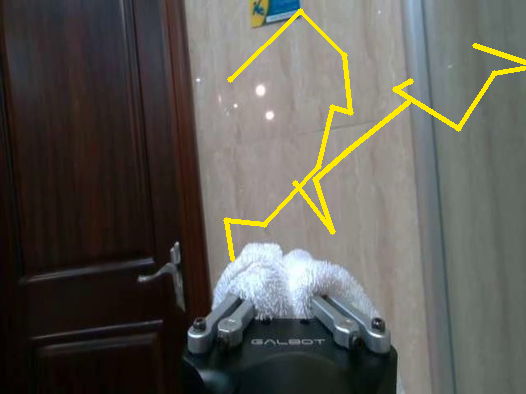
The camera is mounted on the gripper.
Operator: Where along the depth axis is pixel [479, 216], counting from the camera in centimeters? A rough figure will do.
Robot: 58 cm
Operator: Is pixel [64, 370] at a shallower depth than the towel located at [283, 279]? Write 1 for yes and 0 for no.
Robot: 0
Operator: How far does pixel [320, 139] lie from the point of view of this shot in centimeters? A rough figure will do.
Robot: 62 cm
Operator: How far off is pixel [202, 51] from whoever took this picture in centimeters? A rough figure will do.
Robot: 64 cm
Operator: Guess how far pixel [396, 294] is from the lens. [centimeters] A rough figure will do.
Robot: 60 cm
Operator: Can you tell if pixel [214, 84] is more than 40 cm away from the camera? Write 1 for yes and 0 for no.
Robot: 1
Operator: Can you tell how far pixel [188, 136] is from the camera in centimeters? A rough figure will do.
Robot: 63 cm
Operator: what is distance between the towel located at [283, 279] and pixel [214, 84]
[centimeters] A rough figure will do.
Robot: 56 cm
